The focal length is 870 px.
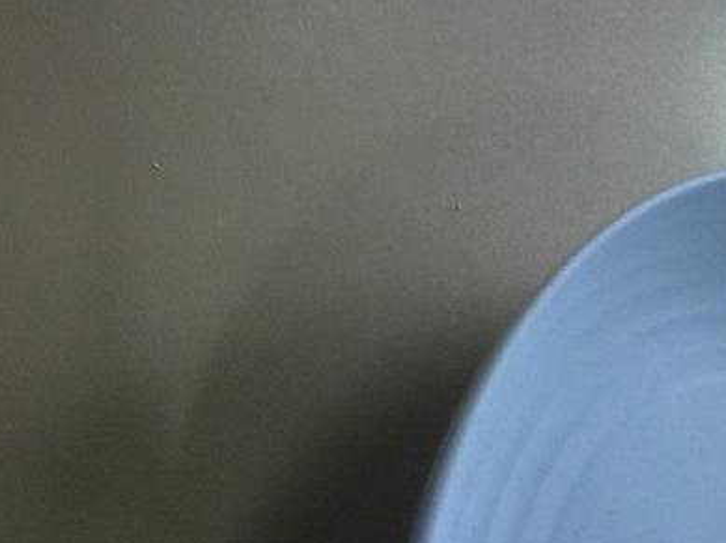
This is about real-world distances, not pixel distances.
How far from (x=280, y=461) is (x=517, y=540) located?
0.176 feet

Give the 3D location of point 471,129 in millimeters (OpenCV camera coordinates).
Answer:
(27, -36, 218)

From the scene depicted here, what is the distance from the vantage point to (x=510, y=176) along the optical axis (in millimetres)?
222

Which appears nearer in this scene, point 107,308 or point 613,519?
point 107,308

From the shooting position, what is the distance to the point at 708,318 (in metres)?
0.213

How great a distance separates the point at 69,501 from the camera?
16.3 cm

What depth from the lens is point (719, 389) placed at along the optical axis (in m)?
0.219

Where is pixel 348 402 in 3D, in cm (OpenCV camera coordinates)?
(-0.3, 2.9, 19.3)

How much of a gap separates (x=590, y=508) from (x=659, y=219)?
0.067 m

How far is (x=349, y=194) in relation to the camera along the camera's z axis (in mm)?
200

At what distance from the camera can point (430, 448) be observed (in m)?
0.201

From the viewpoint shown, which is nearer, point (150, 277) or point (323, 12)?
point (150, 277)

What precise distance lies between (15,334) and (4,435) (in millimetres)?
19

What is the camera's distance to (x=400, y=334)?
0.201m

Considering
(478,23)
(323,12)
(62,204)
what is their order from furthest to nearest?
1. (478,23)
2. (323,12)
3. (62,204)

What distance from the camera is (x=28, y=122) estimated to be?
168 millimetres

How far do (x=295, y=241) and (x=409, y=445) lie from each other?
2.09 inches

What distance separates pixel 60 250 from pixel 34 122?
2.6cm

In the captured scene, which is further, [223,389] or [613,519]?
[613,519]

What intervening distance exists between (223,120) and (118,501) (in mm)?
82

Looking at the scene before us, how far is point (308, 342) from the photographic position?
19.0 cm

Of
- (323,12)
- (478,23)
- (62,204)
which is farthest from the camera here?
(478,23)

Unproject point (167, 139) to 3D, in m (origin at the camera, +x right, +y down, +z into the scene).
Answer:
(-0.041, -0.028, 0.181)
